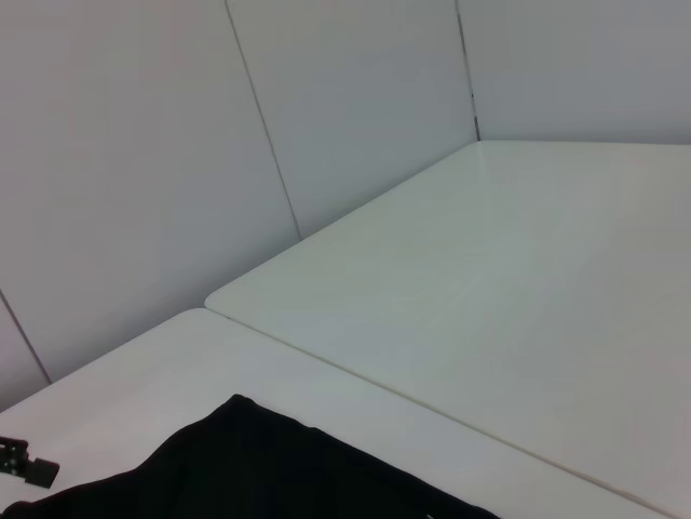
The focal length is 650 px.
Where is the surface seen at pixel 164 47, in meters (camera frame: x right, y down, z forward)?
(-0.228, -0.261, 0.802)

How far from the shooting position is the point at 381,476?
47.7cm

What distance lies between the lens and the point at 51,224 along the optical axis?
0.769m

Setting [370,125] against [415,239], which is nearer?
[415,239]

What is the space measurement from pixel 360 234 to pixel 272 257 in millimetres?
129

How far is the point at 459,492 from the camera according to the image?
1.488ft

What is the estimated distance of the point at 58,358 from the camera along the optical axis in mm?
808

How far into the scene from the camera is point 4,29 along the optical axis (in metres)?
0.695

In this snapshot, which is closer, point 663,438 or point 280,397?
point 663,438

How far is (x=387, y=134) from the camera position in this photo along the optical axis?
1039 millimetres

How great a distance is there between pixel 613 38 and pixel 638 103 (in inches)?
3.75

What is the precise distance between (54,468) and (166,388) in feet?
0.478

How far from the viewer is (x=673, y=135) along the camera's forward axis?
2.953ft

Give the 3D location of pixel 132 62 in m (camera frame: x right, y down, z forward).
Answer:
(-0.260, -0.236, 0.783)

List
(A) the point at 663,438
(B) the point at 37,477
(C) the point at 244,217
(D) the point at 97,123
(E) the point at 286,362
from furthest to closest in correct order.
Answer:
1. (C) the point at 244,217
2. (D) the point at 97,123
3. (E) the point at 286,362
4. (B) the point at 37,477
5. (A) the point at 663,438

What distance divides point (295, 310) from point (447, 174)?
1.334 ft

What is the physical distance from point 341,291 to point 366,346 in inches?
5.36

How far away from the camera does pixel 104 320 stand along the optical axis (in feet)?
2.730

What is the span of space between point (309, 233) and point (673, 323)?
56.1 cm

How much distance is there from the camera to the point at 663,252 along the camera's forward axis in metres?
0.667

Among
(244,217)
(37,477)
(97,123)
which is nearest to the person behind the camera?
(37,477)

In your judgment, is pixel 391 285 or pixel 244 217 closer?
pixel 391 285

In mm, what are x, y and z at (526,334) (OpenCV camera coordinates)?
(160, 67, 601)
